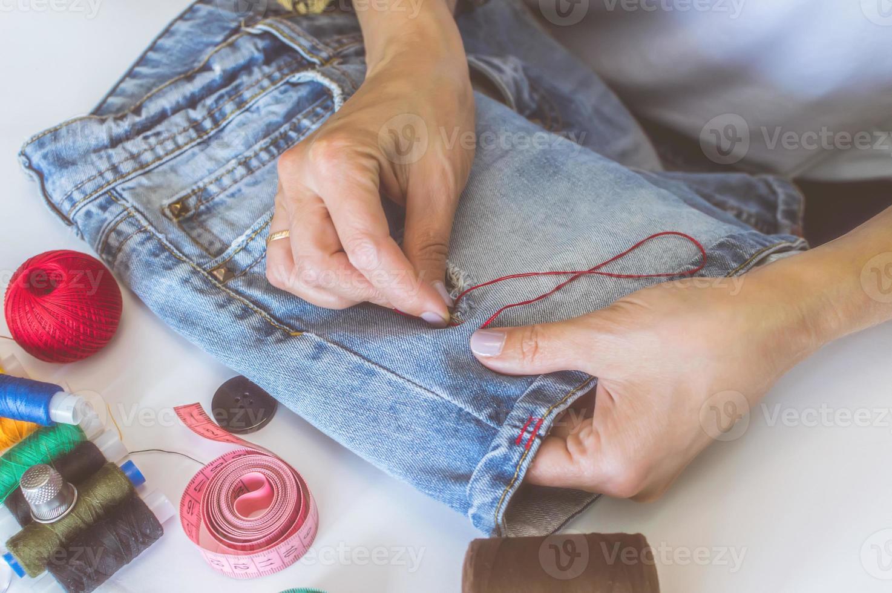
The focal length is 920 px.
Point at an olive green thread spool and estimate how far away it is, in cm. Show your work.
Location: (74, 521)
Opposite edges: (19, 561), (140, 475)
Size in the image = sqrt((140 - 19)^2 + (561 - 475)^2) = 148 px
Actual size ≈ 6.1 cm
Depth = focal length * actual size / size in the image = 920 * 6.1 / 148 = 37.9 cm
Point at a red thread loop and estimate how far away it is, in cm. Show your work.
Location: (590, 272)
Opposite edges: (457, 304), (705, 248)
Size in the image = sqrt((705 - 457)^2 + (304 - 248)^2) = 254 px
Actual size ≈ 11.7 cm
Depth = focal length * actual size / size in the image = 920 * 11.7 / 254 = 42.4 cm
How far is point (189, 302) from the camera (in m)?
0.427
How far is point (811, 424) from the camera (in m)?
0.423
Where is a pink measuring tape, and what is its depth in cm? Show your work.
Location: (245, 506)
Opposite edges: (183, 406), (284, 567)
Size in the image = sqrt((284 - 183)^2 + (567 - 406)^2) = 190 px
Actual size ≈ 8.0 cm
Depth = focal length * actual size / size in the image = 920 * 8.0 / 190 = 38.7 cm
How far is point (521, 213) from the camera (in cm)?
44.5
